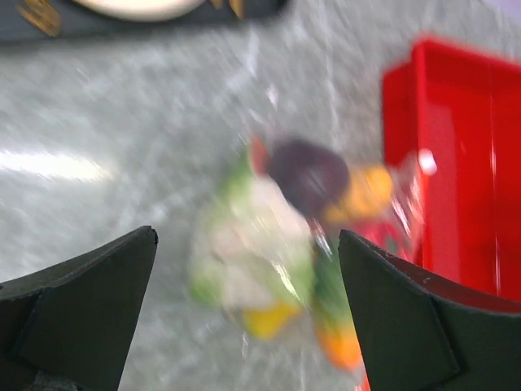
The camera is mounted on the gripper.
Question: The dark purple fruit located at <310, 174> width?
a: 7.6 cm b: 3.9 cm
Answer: a: 7.6 cm

